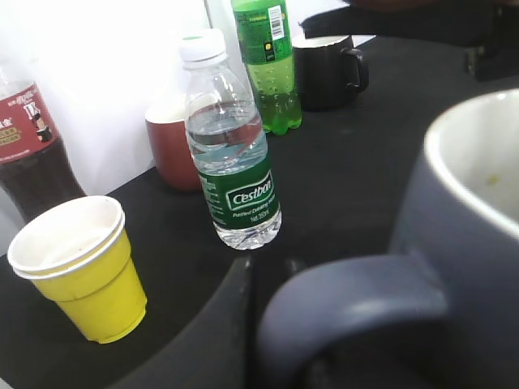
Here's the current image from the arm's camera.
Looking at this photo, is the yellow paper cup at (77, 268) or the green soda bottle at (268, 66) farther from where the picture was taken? The green soda bottle.
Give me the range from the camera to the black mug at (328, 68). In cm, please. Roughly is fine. 47 cm.
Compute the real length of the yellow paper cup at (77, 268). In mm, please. 93 mm.
